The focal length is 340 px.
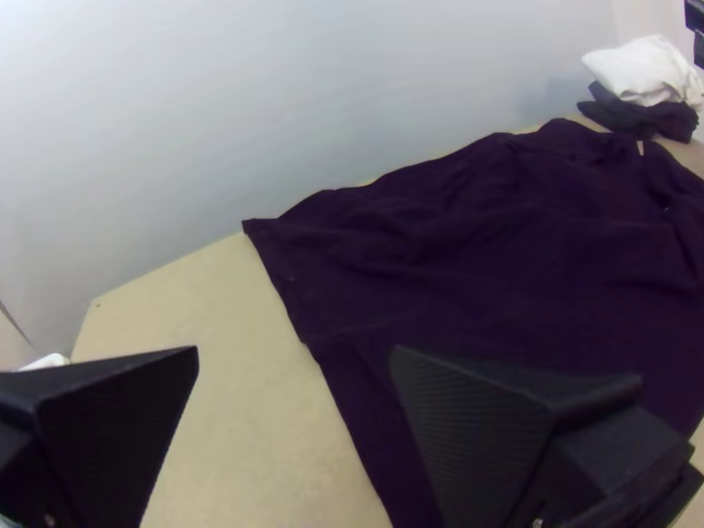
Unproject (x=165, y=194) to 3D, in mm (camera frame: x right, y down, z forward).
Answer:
(-312, -123, 503)

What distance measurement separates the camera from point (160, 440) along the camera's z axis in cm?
6.9

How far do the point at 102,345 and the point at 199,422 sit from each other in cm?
21.1

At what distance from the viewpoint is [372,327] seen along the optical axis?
256mm

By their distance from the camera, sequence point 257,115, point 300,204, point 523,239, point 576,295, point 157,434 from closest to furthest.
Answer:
point 157,434, point 576,295, point 523,239, point 300,204, point 257,115

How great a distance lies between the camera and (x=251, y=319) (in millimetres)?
306

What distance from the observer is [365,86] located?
52.7cm

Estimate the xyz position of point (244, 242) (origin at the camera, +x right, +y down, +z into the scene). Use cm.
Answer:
(-13.9, -2.8, 42.5)

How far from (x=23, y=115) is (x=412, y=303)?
2.172ft

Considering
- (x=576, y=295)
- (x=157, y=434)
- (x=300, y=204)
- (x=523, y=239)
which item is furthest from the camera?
(x=300, y=204)

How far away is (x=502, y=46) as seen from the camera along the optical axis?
55.5 centimetres

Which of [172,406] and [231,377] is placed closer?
[172,406]

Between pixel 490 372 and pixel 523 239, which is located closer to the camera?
pixel 490 372

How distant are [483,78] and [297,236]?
531mm

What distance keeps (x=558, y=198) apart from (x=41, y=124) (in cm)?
75.2

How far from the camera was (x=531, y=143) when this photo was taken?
1.303 feet

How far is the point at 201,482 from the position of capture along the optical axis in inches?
7.11

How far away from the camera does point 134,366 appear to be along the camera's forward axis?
0.061m

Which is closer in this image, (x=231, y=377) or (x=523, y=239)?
(x=231, y=377)

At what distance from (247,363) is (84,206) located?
0.465 m

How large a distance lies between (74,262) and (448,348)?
2.163 feet

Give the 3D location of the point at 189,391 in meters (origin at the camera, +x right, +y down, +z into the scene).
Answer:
(-0.049, 0.039, 0.089)

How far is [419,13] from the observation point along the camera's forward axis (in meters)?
0.480
